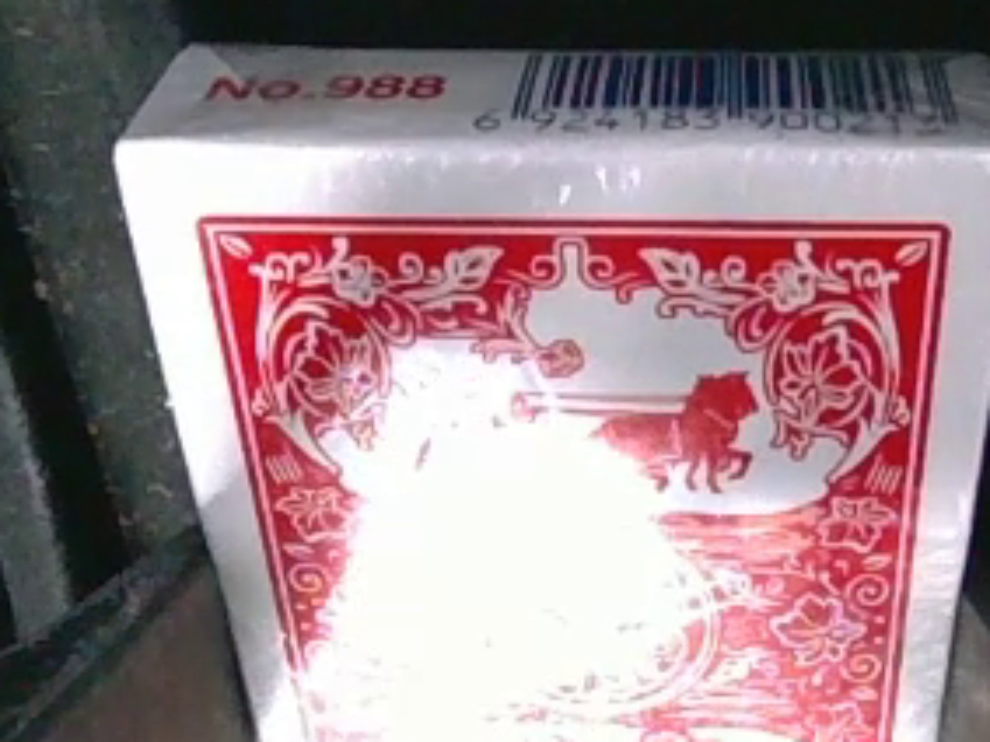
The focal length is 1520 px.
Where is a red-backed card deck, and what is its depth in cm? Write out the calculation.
Position in the image: (578, 295)
Edge pixels: (192, 484), (972, 496)
Apparent span = √((972 - 192)² + (496 - 484)²) = 780 px
Real span ≈ 6.3 cm
Depth = focal length · real span / apparent span = 1520 · 6.3 / 780 = 12.3 cm
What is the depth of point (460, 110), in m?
0.109
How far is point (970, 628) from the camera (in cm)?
12.5
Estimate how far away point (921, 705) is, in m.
0.134
